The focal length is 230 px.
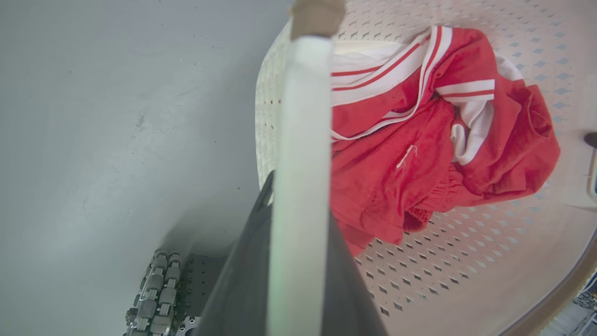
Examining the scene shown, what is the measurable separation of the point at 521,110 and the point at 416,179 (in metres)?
0.108

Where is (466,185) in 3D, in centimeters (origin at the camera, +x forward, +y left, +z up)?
(22.3, -16.6, -2.4)

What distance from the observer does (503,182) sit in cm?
23.1

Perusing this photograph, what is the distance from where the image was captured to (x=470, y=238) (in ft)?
0.822

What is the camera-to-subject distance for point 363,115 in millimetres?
206

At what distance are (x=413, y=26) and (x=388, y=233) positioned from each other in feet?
0.626

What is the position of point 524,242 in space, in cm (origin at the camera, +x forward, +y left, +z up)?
(23.1, -24.0, -8.7)

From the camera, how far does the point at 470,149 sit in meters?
0.200

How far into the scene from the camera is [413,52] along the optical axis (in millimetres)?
217

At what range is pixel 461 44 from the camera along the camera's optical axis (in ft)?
0.644

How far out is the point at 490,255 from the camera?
0.230 m

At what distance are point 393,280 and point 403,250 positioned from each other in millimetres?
41

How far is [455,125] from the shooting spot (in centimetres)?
21.8

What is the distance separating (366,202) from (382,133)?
0.067 m

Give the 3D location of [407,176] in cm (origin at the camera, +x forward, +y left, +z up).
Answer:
(21.5, -10.3, -1.4)

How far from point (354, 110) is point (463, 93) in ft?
0.332

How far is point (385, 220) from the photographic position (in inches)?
8.43

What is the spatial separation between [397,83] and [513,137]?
0.115m
